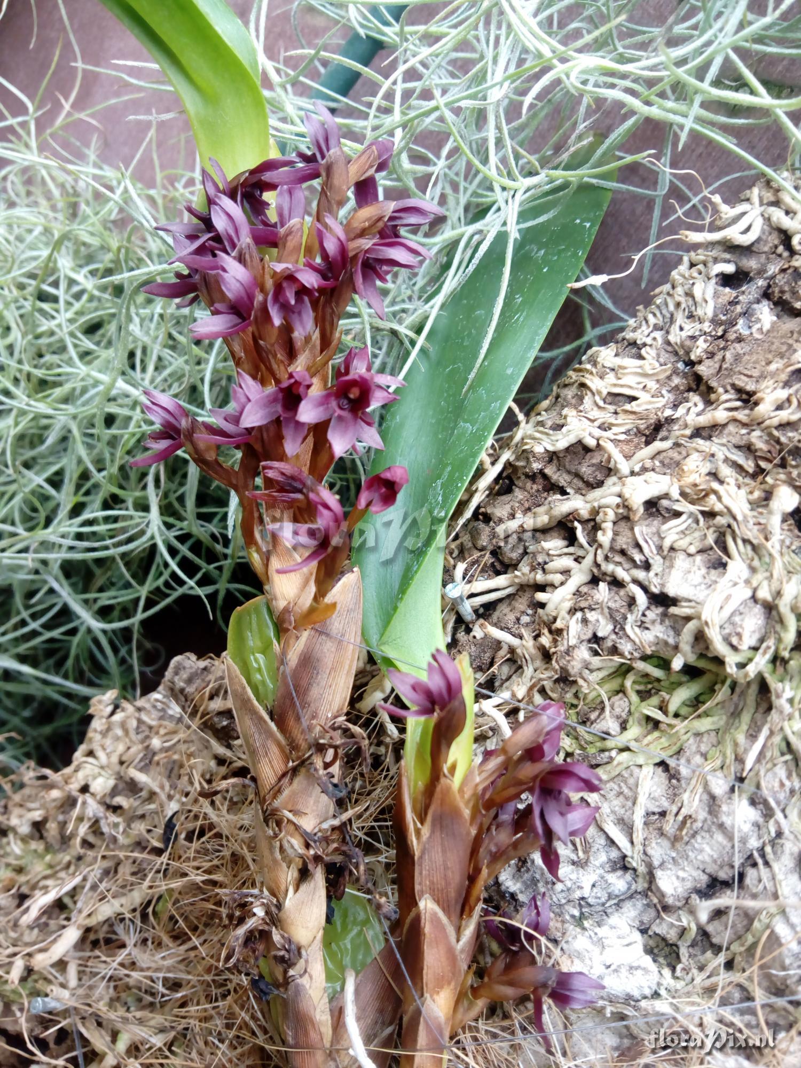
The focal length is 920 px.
* **the glossy green leaf located at (461, 417) camera distance:** 193 mm
* **camera range to the orchid inflorescence located at (290, 338):** 164 mm
* **nearer item, the spot at pixel (776, 344) vs the purple orchid flower located at (560, 807):** the purple orchid flower located at (560, 807)
* **estimated depth of the spot at pixel (443, 784):** 153 mm
* **depth of the spot at pixel (605, 536):** 180 mm
* **camera range to the spot at pixel (403, 448):** 203 mm
* **d(the spot at pixel (605, 536), the glossy green leaf located at (461, 417)):** 39 mm
